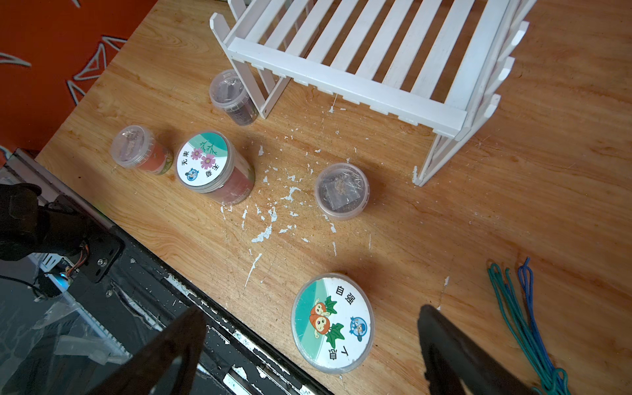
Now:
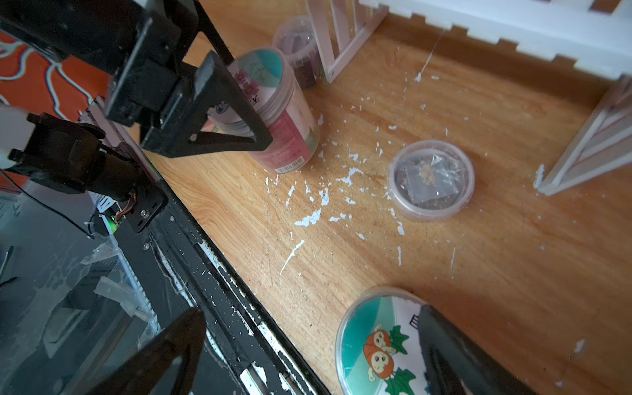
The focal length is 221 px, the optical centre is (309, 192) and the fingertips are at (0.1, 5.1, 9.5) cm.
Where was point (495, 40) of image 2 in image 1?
[358, 102]
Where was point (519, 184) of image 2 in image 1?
[404, 182]
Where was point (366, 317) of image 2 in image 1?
[308, 297]
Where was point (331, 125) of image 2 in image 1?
[271, 154]
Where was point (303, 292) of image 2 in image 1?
[266, 295]
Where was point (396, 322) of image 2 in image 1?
[328, 294]
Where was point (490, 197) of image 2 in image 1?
[388, 193]
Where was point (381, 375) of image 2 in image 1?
[322, 332]
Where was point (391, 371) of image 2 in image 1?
[328, 327]
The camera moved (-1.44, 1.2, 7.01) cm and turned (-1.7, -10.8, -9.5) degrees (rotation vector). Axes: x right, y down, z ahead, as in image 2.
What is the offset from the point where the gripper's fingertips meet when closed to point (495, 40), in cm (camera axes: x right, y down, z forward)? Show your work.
Same point in image 1: (358, 102)
Lens distortion: small
Without the rotation = (358, 102) rotated by (1.7, 10.8, 9.5) degrees = (421, 101)
Shift in x = 421 - 495 = -74 px
Pixels from centre = 421 - 309 = 112 px
Depth = (focal length · move right - pixels from centre · move ahead) / shift = (221 · (-1.44) - 112 · 7.01) / (-74) = (-318.24 - 785.12) / (-74) = -1103.36 / (-74) = 14.9 cm
Right of the camera ≈ 12.6 cm
Down from the camera ≈ -9.6 cm
From the fingertips = (right, down, depth) - fingertips = (12.6, -9.6, 14.9) - (0.1, 5.1, 9.5) = (12.5, -14.7, 5.4) cm
Would the fingertips close on that exact spot? no
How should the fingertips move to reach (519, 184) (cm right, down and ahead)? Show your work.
Same point in image 1: (404, 182)
Lens distortion: small
Without the rotation = (404, 182) rotated by (1.7, 10.8, 9.5) degrees = (459, 195)
Shift in x = 459 - 519 = -60 px
Pixels from centre = 459 - 309 = 150 px
Depth = (focal length · move right - pixels from centre · move ahead) / shift = (221 · (-1.44) - 150 · 7.01) / (-60) = (-318.24 - 1051.5) / (-60) = -1369.74 / (-60) = 22.8 cm
Right of the camera ≈ 21.8 cm
Down from the camera ≈ -0.7 cm
From the fingertips = (right, down, depth) - fingertips = (21.8, -0.7, 22.8) - (0.1, 5.1, 9.5) = (21.7, -5.8, 13.3) cm
Would the fingertips close on that exact spot? no
